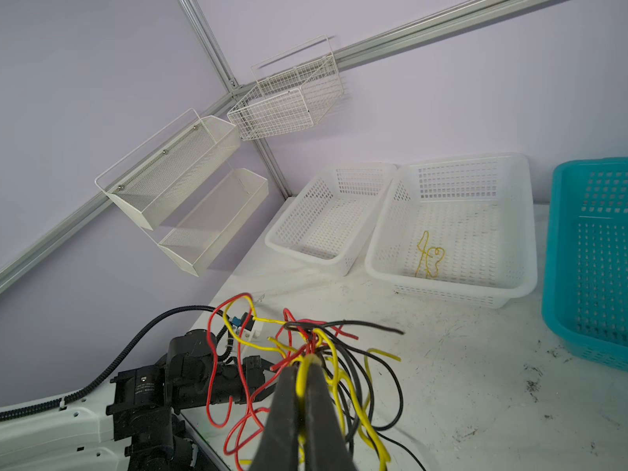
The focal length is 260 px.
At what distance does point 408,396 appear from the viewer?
46.1 centimetres

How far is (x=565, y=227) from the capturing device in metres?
0.489

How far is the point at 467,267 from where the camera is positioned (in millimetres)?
564

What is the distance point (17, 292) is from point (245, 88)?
2.384ft

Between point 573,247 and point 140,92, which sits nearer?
point 573,247

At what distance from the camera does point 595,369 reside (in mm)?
402

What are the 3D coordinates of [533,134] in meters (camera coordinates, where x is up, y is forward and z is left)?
(0.188, 0.547, -0.434)

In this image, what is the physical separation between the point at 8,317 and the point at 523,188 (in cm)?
103.0

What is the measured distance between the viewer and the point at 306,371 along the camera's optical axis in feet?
0.289

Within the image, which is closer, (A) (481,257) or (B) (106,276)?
(A) (481,257)

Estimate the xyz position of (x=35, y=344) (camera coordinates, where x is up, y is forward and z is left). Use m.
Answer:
(-0.216, 0.534, 0.594)

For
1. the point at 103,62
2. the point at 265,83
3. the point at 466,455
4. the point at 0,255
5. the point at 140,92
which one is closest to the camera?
the point at 466,455

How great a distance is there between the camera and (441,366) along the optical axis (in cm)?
47.2

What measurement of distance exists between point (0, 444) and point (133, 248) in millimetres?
418

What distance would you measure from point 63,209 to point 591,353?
959 mm

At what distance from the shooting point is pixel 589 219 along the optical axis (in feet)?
1.775

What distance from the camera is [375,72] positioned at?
604 millimetres
